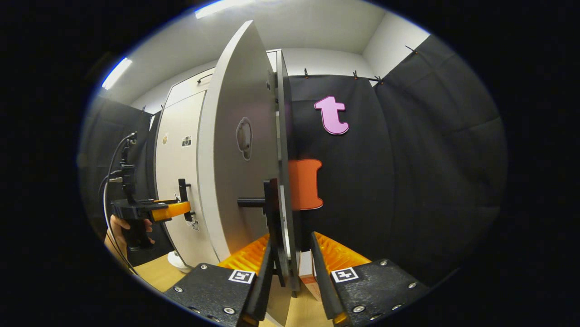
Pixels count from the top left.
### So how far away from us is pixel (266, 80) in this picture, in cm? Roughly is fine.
26 centimetres

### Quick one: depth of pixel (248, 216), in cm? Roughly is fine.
14 centimetres

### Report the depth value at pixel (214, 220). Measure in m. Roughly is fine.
0.09 metres

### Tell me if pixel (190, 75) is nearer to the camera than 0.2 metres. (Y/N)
N

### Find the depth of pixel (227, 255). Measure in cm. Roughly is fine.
9 centimetres

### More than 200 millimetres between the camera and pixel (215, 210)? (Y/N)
N

